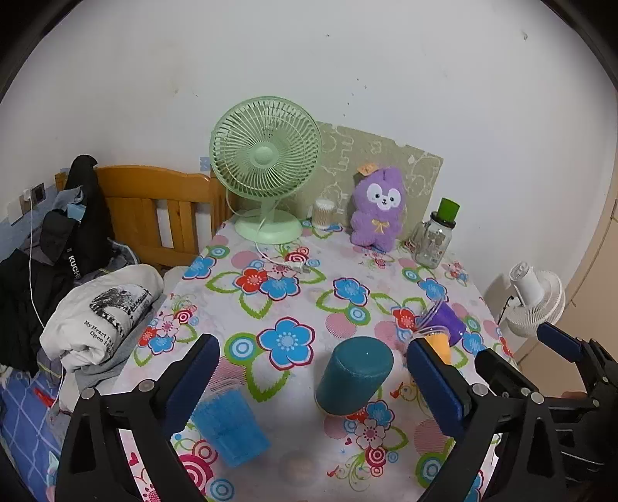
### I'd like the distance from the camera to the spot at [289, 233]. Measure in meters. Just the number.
0.574

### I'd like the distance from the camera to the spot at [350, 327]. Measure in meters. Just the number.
0.383

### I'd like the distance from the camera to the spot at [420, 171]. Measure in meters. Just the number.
0.580

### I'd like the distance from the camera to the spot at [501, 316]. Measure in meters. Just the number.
0.666

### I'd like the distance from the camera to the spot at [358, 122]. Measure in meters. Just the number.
0.522

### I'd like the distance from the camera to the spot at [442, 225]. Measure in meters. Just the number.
0.520

